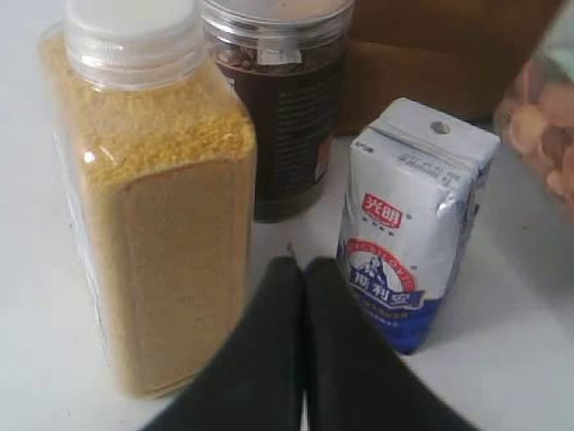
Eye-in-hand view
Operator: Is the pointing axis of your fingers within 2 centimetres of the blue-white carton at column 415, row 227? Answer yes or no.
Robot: No
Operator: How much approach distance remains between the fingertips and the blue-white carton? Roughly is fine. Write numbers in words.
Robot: Ten centimetres
